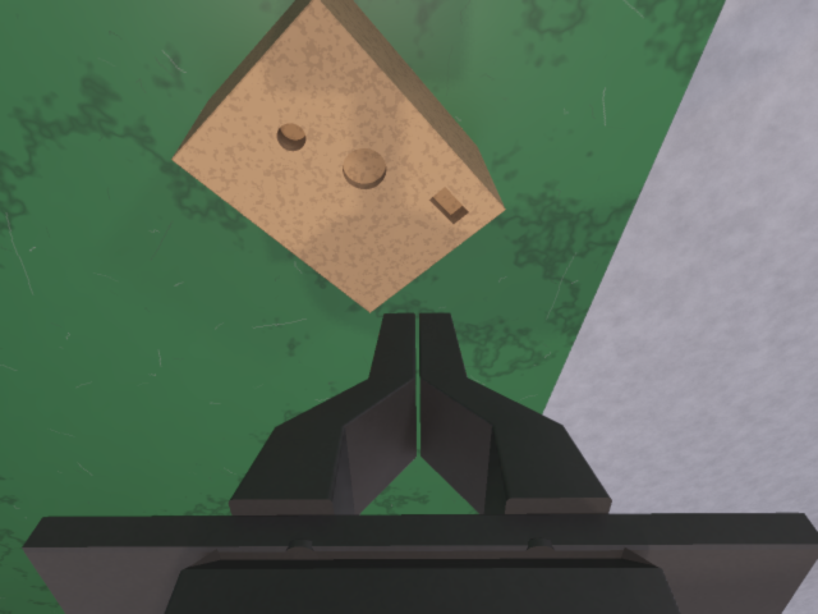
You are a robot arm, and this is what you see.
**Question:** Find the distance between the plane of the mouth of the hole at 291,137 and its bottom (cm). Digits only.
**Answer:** 1

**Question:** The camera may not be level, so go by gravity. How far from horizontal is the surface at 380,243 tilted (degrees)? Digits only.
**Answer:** 0

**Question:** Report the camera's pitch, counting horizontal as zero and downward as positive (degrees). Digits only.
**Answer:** 50

